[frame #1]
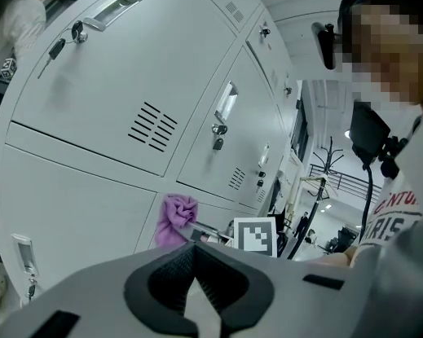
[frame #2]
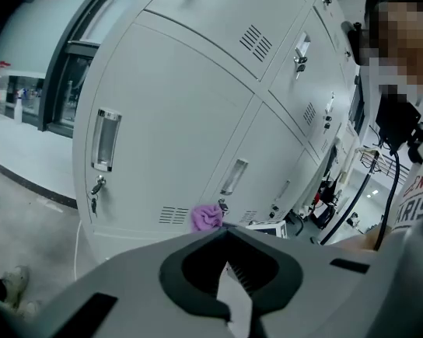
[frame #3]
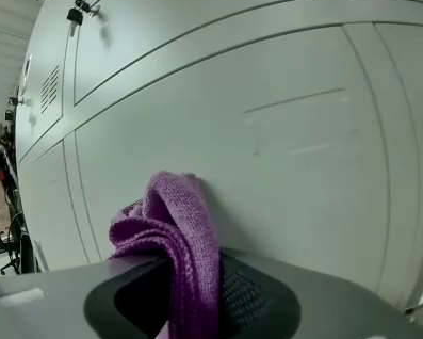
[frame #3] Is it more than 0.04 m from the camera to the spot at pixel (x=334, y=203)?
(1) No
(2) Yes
(2)
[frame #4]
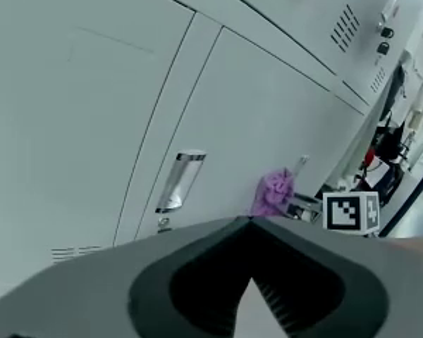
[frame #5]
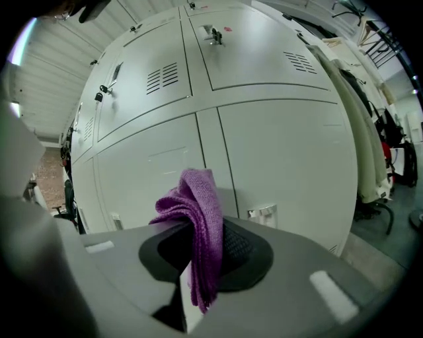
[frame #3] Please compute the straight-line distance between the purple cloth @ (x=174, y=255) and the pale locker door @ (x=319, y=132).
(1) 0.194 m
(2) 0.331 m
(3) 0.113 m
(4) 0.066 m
(3)
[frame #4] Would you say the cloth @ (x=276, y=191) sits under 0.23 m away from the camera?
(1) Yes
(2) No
(2)
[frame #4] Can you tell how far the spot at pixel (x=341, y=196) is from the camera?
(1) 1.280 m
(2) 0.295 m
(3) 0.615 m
(2)
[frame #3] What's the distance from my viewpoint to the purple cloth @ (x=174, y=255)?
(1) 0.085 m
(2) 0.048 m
(1)
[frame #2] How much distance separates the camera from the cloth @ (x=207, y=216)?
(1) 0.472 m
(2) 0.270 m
(2)
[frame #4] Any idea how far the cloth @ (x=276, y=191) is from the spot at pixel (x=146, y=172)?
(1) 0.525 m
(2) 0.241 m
(2)
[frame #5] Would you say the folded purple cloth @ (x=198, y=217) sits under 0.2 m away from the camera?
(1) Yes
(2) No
(1)
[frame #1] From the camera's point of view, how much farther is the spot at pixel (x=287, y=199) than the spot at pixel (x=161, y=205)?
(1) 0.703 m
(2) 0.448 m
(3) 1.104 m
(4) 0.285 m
(3)
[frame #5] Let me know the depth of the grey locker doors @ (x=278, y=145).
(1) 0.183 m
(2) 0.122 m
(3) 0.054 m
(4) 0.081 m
(2)
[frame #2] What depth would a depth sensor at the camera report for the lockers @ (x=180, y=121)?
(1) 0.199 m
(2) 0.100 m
(1)
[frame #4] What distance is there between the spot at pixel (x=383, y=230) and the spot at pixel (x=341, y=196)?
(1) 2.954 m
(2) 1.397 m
(2)
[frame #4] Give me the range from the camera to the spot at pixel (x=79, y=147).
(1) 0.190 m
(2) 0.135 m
(1)
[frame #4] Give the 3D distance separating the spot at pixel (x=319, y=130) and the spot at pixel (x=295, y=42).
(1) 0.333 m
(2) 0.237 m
(2)
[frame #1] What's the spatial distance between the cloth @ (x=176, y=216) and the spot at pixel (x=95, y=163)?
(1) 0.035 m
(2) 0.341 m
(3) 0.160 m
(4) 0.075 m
(3)
